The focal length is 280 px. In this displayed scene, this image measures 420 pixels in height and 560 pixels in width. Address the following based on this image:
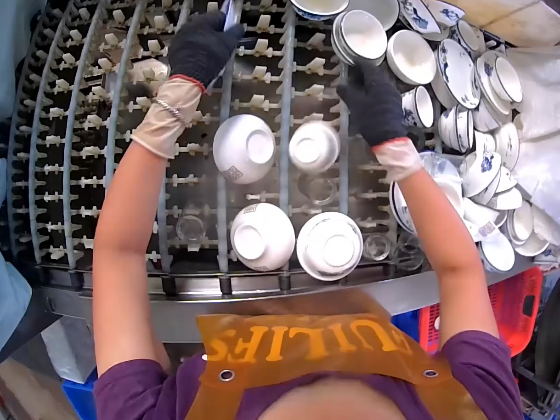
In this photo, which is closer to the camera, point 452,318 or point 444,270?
point 452,318

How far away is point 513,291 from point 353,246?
0.83 metres

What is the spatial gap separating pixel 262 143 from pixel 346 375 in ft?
1.09

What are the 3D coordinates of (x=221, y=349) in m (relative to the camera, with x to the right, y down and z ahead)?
(-0.067, 0.143, 0.265)

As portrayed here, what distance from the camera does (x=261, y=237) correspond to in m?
0.42

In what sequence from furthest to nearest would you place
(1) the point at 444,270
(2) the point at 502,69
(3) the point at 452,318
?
1. (2) the point at 502,69
2. (1) the point at 444,270
3. (3) the point at 452,318

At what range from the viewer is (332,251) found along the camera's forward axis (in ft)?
1.40

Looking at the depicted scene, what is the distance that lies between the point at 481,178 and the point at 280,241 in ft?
1.24

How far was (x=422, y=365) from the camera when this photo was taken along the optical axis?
0.21 metres

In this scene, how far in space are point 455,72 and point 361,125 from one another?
291 millimetres

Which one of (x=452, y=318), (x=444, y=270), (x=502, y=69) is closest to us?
(x=452, y=318)

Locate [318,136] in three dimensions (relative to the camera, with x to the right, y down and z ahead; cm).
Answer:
(5.3, -10.5, 39.3)

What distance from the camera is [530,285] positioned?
678mm

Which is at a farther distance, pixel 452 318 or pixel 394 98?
pixel 394 98

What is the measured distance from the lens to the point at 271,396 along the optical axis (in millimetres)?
187

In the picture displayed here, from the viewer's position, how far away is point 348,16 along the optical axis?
391 millimetres

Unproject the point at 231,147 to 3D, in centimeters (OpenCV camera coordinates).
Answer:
(-7.4, -9.0, 41.0)

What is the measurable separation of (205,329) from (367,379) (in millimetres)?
196

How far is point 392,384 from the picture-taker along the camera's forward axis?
183 mm

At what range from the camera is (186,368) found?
229 millimetres

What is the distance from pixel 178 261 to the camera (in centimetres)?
101.9

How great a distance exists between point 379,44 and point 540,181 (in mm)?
470
